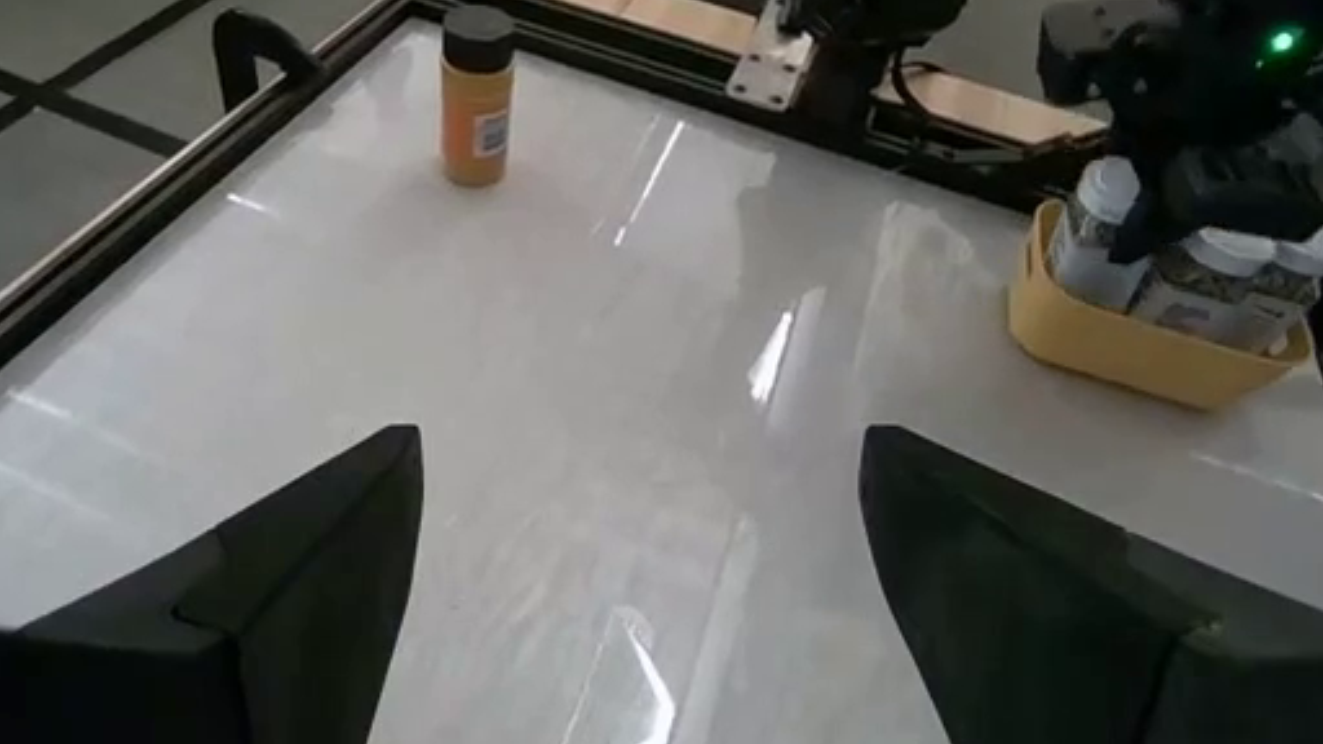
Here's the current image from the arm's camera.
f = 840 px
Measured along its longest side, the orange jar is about 5 inches.
